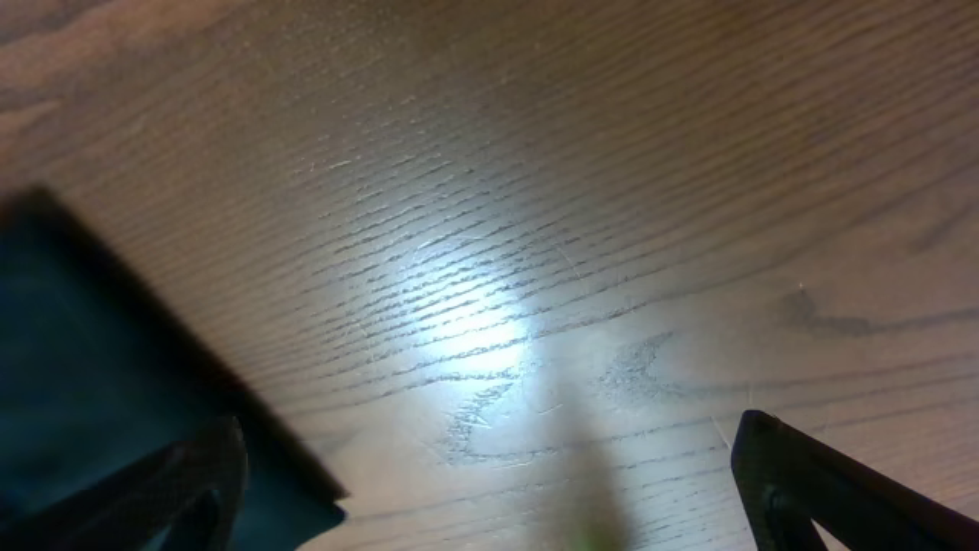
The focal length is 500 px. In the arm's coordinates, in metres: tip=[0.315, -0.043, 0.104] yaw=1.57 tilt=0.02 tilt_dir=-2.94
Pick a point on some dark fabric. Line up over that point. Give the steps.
Dark fabric: at (113, 387)
Where the gripper would land: (487, 245)
Offset right in the picture ≈ -0.181 m
Offset up in the picture ≈ -0.076 m
Picture right, in the arm's axes = (cos(yaw), sin(yaw)) = (cos(1.57), sin(1.57)) = (0.001, 1.000)
Picture up, in the arm's axes = (-sin(yaw), cos(yaw)) = (-1.000, 0.001)
Move = offset right × picture right + offset up × picture up = -0.181 × (0.001, 1.000) + (-0.076) × (-1.000, 0.001) = (0.076, -0.181) m
Target = tip + move = (0.315, -0.043) + (0.076, -0.181) = (0.391, -0.224) m
Length of the move = √(0.076² + (-0.181)²) = 0.196 m
Already lined up (within 0.02 m)? 0.196 ≥ 0.02, so no
